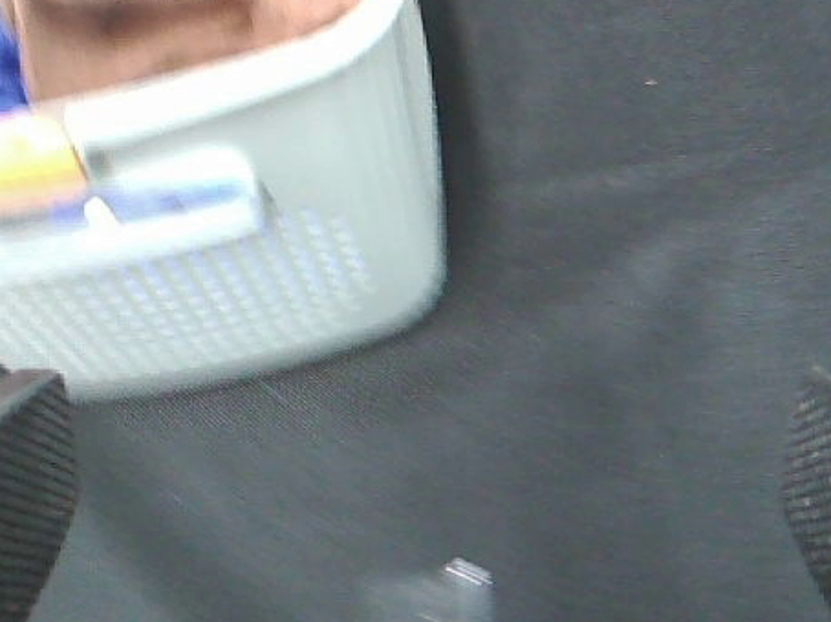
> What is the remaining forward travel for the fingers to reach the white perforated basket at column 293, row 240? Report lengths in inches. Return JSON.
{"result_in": 9.5}
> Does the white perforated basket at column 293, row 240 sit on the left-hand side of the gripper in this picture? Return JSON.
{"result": true}
